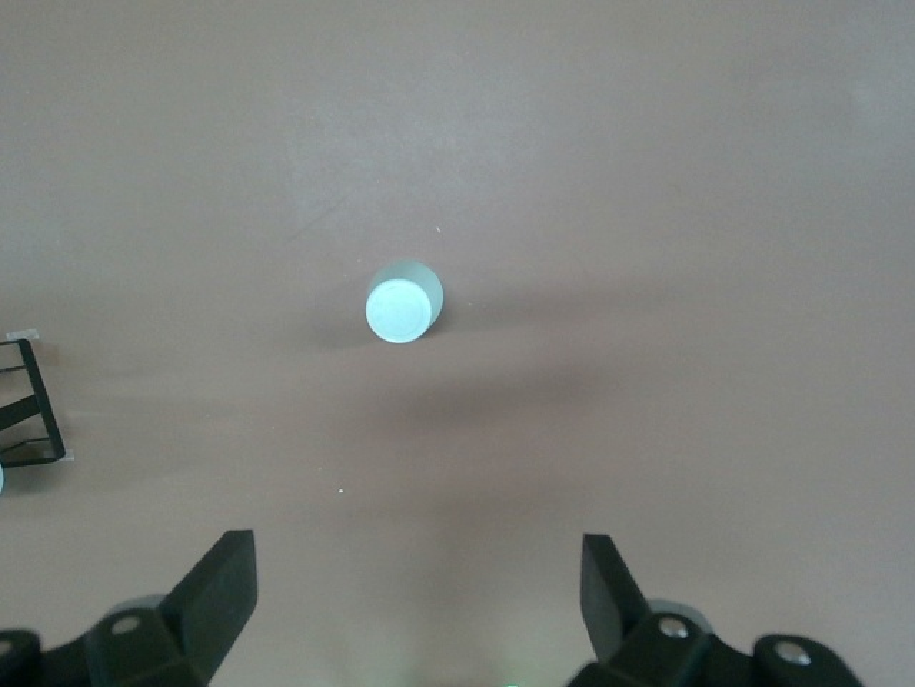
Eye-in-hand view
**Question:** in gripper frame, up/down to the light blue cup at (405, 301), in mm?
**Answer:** Target offset 61 millimeters up.

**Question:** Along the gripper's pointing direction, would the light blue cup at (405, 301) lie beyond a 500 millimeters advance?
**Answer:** No

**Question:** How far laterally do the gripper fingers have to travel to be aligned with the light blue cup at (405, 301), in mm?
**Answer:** Around 34 millimeters to the left.

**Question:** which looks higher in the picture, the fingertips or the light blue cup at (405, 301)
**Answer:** The light blue cup at (405, 301) is higher in the picture.

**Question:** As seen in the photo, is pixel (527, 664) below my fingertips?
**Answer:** Yes.

